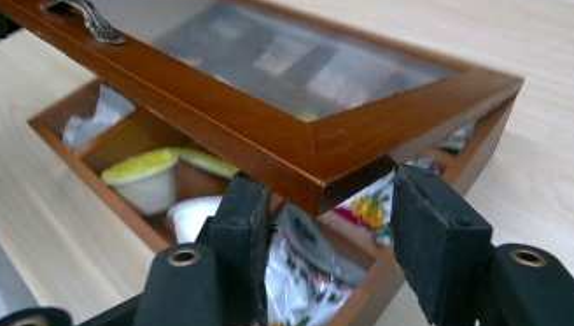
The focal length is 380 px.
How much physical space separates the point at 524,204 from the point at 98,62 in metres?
0.236

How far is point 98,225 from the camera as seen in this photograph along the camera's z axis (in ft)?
0.878

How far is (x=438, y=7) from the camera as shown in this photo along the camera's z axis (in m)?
0.380

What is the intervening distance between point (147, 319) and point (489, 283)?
0.057 meters

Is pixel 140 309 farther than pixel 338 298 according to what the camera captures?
No

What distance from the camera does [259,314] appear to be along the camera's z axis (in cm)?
7.6

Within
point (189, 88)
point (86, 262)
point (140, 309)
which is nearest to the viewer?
point (140, 309)

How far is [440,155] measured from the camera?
0.197 meters

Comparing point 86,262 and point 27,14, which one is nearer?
point 27,14

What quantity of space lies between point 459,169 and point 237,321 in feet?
0.493

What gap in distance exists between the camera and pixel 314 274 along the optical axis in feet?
0.599

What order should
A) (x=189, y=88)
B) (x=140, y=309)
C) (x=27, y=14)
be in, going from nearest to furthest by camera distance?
(x=140, y=309) < (x=189, y=88) < (x=27, y=14)

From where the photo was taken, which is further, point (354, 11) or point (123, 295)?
point (354, 11)

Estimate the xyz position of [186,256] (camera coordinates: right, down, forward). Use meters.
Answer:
(-0.018, 0.017, 0.069)

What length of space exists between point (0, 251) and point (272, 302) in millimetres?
299

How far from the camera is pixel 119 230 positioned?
0.261m

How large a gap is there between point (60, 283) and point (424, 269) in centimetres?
24.3

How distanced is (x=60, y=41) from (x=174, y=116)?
81 mm

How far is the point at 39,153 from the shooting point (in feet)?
1.076

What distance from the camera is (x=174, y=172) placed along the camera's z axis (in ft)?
0.777

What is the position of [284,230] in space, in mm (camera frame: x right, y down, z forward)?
(-1, 33, 186)

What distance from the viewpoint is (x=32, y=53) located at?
446 mm

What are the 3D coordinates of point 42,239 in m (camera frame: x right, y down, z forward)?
(-0.170, 0.053, 0.268)
